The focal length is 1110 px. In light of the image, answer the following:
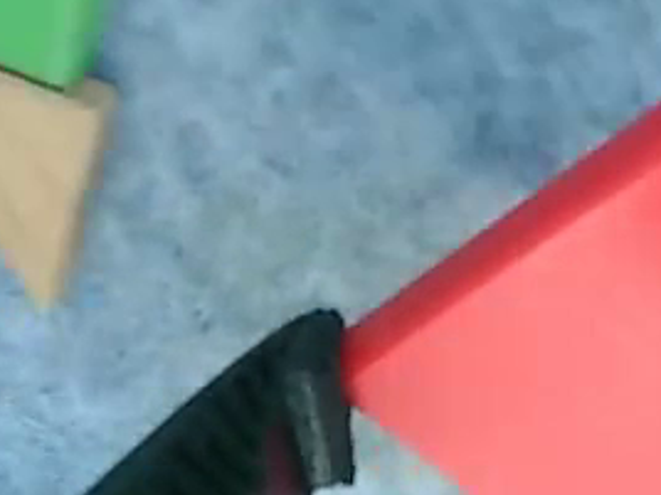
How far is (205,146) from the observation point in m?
0.15

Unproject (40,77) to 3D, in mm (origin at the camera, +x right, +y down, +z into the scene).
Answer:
(-33, -20, 135)

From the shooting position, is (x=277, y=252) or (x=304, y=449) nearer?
(x=304, y=449)

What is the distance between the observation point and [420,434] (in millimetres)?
116

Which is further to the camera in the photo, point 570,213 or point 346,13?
point 346,13

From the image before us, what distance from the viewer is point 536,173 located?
13.8cm

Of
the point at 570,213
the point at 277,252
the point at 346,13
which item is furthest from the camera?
the point at 277,252

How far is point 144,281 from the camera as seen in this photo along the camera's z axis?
0.16 meters

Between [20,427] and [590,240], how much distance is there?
0.12m

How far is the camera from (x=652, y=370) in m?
0.11

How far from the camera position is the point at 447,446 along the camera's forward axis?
117 millimetres

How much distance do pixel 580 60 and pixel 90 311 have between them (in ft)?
0.27

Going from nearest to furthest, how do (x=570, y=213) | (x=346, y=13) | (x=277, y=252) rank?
(x=570, y=213), (x=346, y=13), (x=277, y=252)

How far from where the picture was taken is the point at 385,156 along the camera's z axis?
142 millimetres

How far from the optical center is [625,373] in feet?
0.35

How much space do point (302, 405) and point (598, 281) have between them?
32mm

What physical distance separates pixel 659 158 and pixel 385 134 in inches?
2.03

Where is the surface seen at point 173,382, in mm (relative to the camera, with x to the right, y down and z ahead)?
(-23, 20, 173)

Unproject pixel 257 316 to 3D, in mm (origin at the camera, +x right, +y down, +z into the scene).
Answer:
(-10, 10, 162)

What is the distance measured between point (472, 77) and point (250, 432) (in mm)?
52

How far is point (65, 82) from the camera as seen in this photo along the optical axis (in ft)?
0.44

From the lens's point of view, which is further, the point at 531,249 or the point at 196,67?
the point at 196,67
